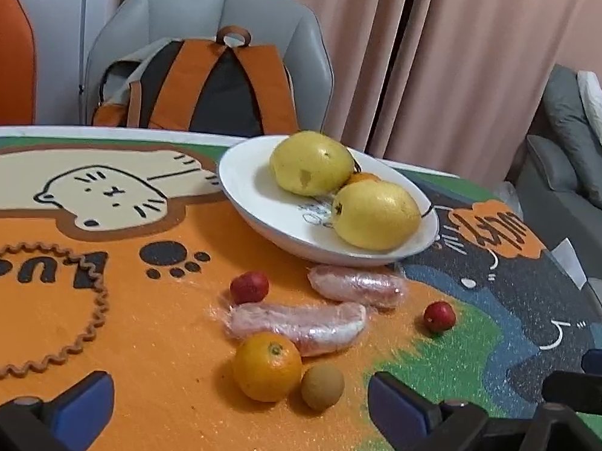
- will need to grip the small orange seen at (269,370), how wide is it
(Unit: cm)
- About 3.9 centimeters
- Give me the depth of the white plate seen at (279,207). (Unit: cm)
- About 41.6 centimeters
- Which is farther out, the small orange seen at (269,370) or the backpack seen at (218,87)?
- The backpack
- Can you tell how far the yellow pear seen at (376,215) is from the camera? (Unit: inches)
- About 13.8 inches
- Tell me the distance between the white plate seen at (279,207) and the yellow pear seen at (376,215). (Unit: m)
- About 0.100 meters
